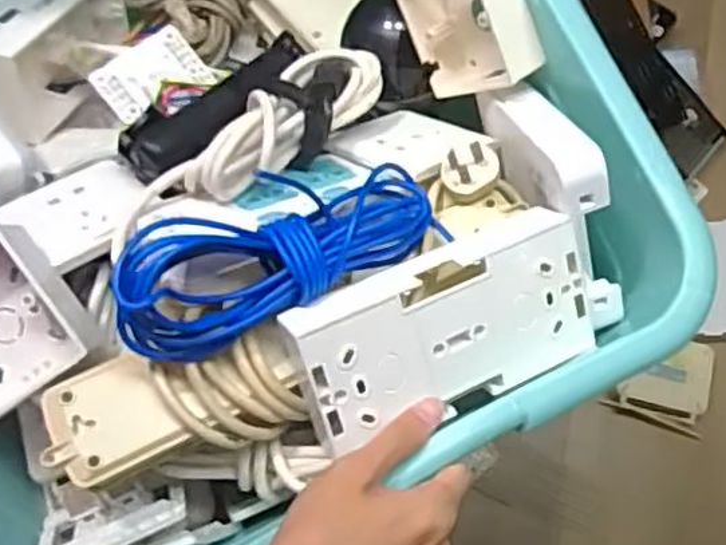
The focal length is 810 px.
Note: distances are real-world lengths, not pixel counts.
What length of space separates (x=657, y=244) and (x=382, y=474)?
22.0 centimetres

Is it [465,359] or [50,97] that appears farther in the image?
[50,97]

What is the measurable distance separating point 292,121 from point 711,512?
118.4cm

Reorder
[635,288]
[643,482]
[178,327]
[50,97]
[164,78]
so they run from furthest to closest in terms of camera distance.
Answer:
[643,482], [50,97], [164,78], [635,288], [178,327]

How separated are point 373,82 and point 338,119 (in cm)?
4.5

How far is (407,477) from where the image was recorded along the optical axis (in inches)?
16.60

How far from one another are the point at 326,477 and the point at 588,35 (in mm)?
308

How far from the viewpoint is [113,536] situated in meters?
0.454

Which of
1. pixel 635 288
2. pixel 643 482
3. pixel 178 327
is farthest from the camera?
pixel 643 482

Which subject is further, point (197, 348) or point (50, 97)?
point (50, 97)

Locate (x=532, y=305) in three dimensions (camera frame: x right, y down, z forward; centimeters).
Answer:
(9.7, 1.9, 45.5)

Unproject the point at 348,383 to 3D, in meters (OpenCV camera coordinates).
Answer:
(-0.007, 0.058, 0.423)

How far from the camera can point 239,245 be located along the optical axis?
0.421 metres

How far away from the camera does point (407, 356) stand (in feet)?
1.426

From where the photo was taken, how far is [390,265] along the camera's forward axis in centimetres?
45.2

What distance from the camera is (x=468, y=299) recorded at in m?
0.438

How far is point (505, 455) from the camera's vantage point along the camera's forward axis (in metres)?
1.461

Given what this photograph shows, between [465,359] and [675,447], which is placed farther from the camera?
[675,447]

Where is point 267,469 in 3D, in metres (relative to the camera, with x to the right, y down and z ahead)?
(-0.056, 0.116, 0.479)

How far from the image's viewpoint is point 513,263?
1.441 feet

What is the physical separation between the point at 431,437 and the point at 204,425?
12.1 centimetres

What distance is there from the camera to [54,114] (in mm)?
733

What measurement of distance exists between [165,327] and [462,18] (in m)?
0.291
